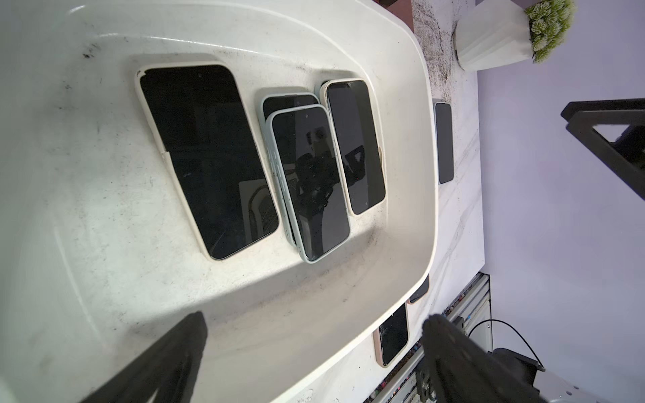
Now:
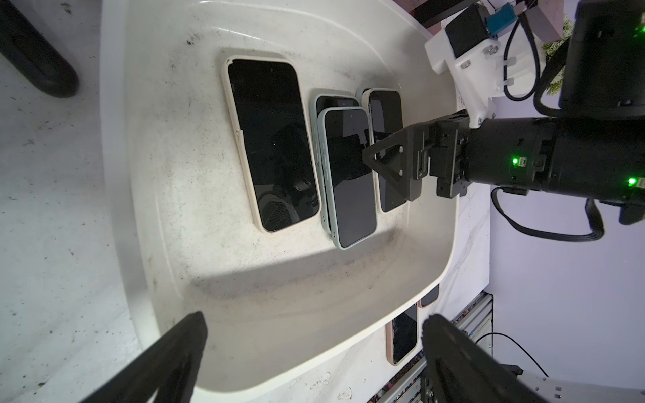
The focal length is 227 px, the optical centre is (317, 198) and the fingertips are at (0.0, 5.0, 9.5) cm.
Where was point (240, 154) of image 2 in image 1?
[172, 179]
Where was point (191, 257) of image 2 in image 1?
[125, 302]
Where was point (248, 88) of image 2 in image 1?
[171, 101]
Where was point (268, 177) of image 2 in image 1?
[209, 200]
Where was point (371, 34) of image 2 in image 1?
[318, 19]
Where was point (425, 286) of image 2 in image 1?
[409, 288]
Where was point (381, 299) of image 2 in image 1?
[359, 311]
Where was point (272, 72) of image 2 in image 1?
[200, 78]
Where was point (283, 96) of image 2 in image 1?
[219, 104]
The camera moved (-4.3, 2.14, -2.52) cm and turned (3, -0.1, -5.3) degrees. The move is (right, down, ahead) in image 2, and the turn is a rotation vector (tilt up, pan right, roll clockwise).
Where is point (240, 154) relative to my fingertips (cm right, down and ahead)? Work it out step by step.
In image 1: (172, 179)
Lens distortion: small
With the camera's turn undone = (172, 179) rotated by (-3, 0.1, 5.3) degrees = (175, 178)
Shift in x = 175 - 240 = -65 px
Pixels from centre = 175 - 317 = -142 px
Depth = (focal length × move right - pixels from centre × move ahead) / shift = (227 × (-4.3) - (-142) × (-2.52)) / (-65) = (-976.1 - 357.84) / (-65) = -1333.94 / (-65) = 20.5 cm
Right of the camera ≈ -7.0 cm
Down from the camera ≈ -3.7 cm
Offset = (right, down, depth) - fingertips = (-7.0, -3.7, 20.5) - (0.0, 5.0, 9.5) = (-7.0, -8.7, 11.0) cm
Between the fingers? no
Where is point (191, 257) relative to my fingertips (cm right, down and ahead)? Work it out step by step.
In image 1: (125, 302)
Lens distortion: small
With the camera's turn undone = (125, 302) rotated by (-3, 0.1, 5.3) degrees = (112, 298)
Shift in x = 112 - 191 = -79 px
Pixels from centre = 112 - 317 = -205 px
Depth = (focal length × move right - pixels from centre × move ahead) / shift = (227 × (-4.3) - (-205) × (-2.52)) / (-79) = (-976.1 - 516.6) / (-79) = -1492.7 / (-79) = 18.9 cm
Right of the camera ≈ -10.5 cm
Down from the camera ≈ 4.6 cm
Offset = (right, down, depth) - fingertips = (-10.5, 4.6, 18.9) - (0.0, 5.0, 9.5) = (-10.5, -0.4, 9.4) cm
Between the fingers? no
